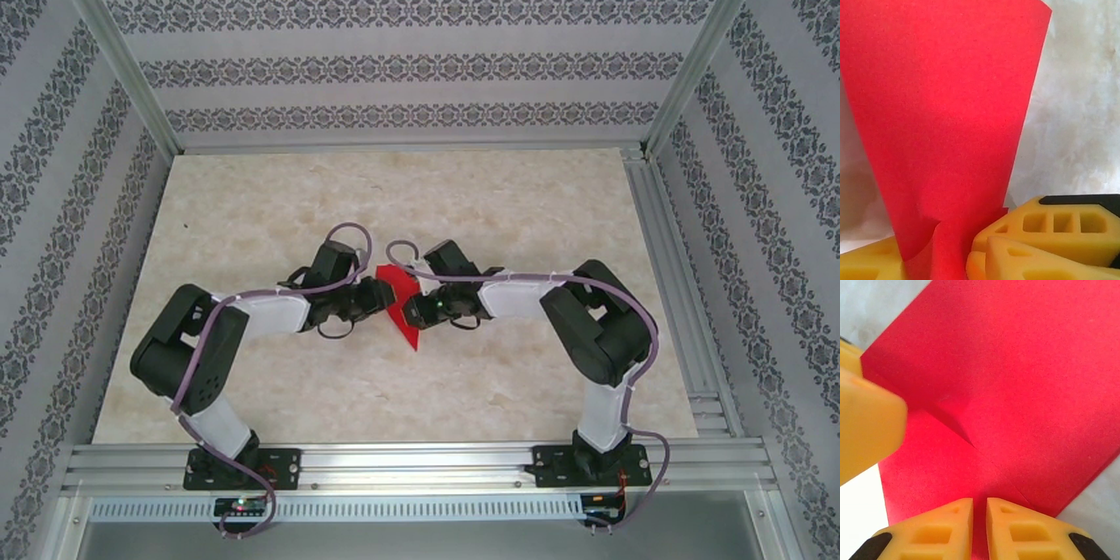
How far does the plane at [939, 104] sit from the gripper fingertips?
Approx. 5.2 cm
